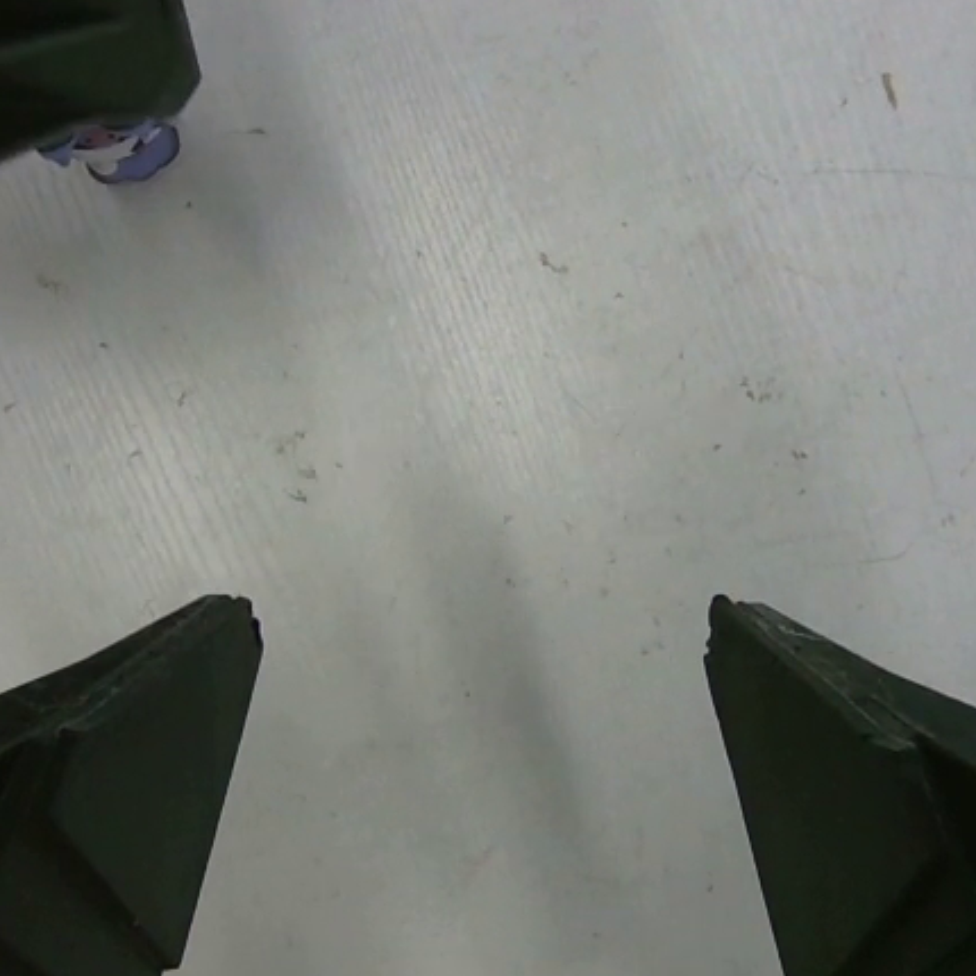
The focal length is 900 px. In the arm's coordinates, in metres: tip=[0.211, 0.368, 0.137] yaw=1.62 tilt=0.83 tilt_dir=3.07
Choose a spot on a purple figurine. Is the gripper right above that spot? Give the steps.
Purple figurine: at (116, 153)
Spot straight below the gripper: (419, 505)
Gap right in the picture ≈ -0.084 m
Gap up in the picture ≈ 0.099 m
Picture right, in the arm's axes = (cos(yaw), sin(yaw)) = (cos(1.62), sin(1.62)) = (-0.049, 0.999)
Picture up, in the arm's axes = (-sin(yaw), cos(yaw)) = (-0.999, -0.049)
Move = gap right · picture right + gap up · picture up = -0.084 · (-0.049, 0.999) + 0.099 · (-0.999, -0.049) = (-0.095, -0.089) m
Goal = tip + move = (0.211, 0.368) + (-0.095, -0.089) = (0.116, 0.279) m
Distance to move = √((-0.095)² + (-0.089)²) = 0.130 m
Lined up (within 0.02 m)? 0.130 ≥ 0.02, so no
